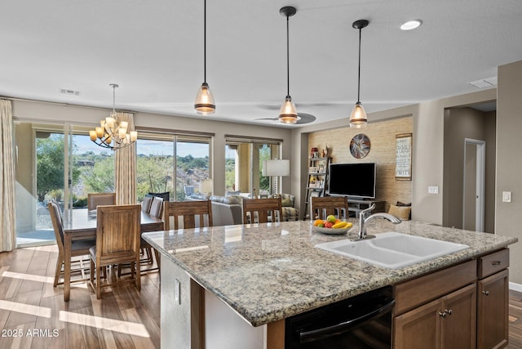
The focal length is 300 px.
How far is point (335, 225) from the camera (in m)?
2.088
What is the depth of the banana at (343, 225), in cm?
208.0
